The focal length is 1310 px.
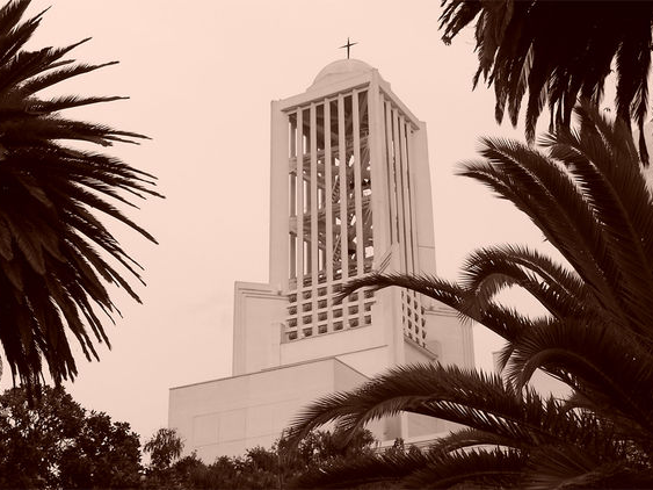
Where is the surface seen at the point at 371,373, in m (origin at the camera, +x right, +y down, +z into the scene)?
(2.05, 5.81, 59.49)

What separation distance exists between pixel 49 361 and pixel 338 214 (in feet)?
156

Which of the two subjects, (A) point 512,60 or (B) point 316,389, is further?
(B) point 316,389

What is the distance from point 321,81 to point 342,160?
5.65 metres

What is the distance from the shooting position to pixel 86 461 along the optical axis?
2969 cm

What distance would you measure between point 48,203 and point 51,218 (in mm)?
792

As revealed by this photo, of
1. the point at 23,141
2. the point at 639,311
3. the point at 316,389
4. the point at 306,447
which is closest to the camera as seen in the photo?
the point at 639,311

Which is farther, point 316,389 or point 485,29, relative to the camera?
point 316,389

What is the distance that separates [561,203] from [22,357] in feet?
24.9

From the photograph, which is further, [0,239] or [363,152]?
[363,152]

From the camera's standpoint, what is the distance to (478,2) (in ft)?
48.5

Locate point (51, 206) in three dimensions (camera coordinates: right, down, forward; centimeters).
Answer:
(-338, -48, 1607)

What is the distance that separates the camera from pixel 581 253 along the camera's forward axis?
46.8 feet

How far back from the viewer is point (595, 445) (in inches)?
524

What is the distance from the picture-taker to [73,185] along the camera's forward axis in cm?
1723

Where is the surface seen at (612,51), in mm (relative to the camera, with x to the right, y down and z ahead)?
(3324, -2241, 15247)

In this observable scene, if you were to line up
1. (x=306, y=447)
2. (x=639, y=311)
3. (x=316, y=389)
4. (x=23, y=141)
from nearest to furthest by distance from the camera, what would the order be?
(x=639, y=311) < (x=23, y=141) < (x=306, y=447) < (x=316, y=389)

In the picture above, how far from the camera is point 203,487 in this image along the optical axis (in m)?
34.1

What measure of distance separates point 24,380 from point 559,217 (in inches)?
313

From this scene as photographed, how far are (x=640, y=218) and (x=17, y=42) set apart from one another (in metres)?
8.36

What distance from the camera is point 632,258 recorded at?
44.7 ft

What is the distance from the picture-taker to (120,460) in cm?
3023

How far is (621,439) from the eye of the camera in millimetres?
13439
